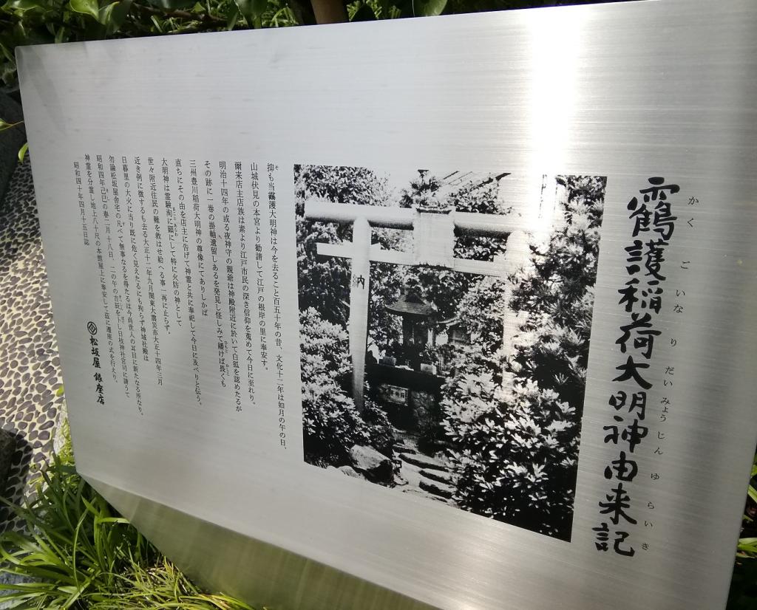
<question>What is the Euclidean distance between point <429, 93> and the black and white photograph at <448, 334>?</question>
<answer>Approximately 6.4in.</answer>
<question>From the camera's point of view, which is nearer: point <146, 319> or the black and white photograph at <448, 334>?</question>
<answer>The black and white photograph at <448, 334>.</answer>
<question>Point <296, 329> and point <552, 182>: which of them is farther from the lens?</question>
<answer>Point <296, 329>.</answer>
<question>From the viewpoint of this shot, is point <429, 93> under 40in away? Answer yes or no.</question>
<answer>Yes.</answer>
